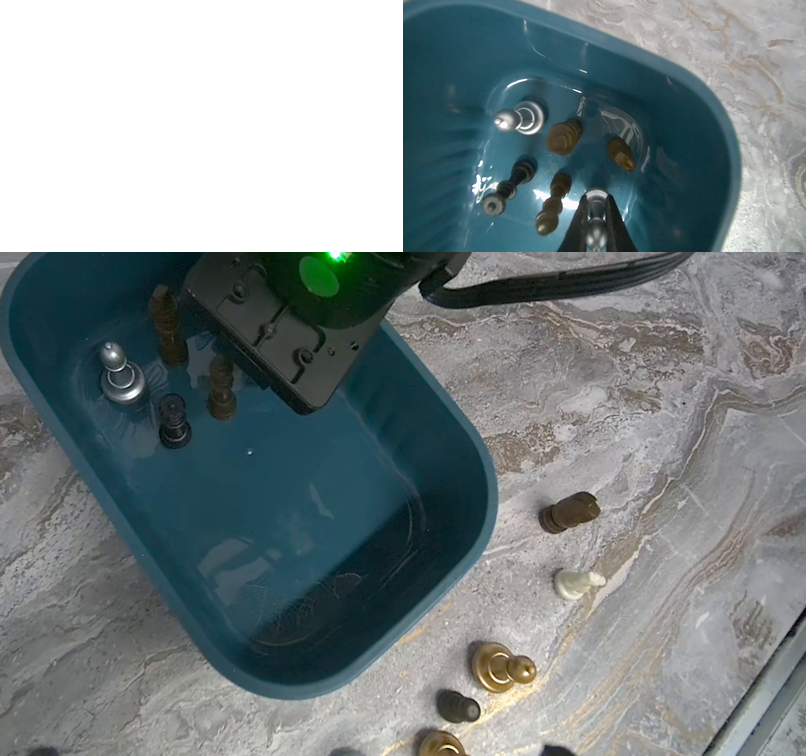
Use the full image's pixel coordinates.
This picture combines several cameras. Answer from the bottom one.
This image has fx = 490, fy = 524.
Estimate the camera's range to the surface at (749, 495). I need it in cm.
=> Depth: 38.5 centimetres.
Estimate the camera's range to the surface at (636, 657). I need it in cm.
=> Depth: 32.4 centimetres.
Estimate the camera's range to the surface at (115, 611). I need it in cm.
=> Depth: 23.3 centimetres.
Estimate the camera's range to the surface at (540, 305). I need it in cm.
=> Depth: 38.0 centimetres.
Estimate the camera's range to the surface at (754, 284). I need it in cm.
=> Depth: 45.2 centimetres.
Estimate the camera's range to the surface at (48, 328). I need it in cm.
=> Depth: 22.6 centimetres.
